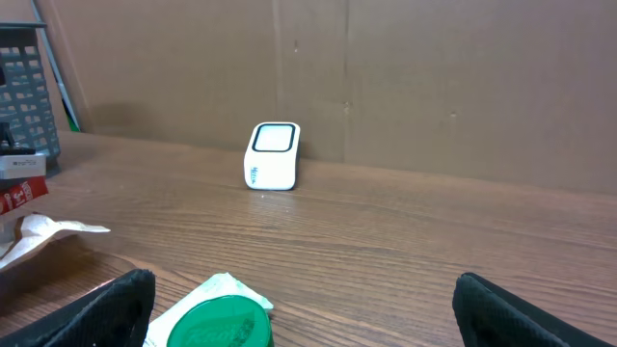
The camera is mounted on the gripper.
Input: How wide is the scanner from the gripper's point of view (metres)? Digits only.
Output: 0.093
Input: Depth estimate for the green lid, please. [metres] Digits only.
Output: 0.209
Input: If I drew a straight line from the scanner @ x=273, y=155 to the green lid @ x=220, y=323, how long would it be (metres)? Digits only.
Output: 0.350
